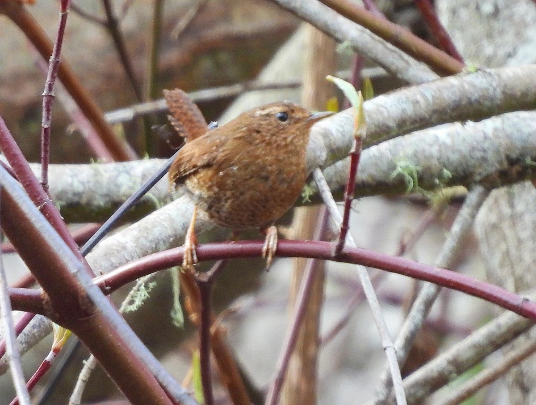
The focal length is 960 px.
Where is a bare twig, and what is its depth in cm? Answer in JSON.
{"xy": [433, 288], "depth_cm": 48.3}
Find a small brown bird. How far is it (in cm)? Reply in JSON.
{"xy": [247, 171], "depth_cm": 42.7}
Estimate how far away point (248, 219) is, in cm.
42.8
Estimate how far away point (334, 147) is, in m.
0.465
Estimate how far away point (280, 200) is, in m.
0.425
